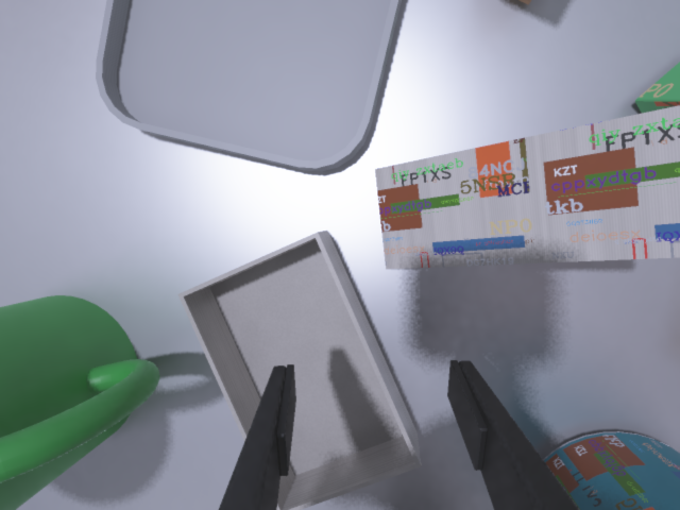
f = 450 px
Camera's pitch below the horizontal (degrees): 82 deg
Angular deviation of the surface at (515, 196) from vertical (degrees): 59 deg
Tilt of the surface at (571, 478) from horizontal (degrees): 90 deg
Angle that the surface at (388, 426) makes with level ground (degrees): 0 deg
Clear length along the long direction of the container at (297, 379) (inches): 4 in
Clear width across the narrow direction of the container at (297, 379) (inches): 2 in
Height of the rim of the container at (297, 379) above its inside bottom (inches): 1 in
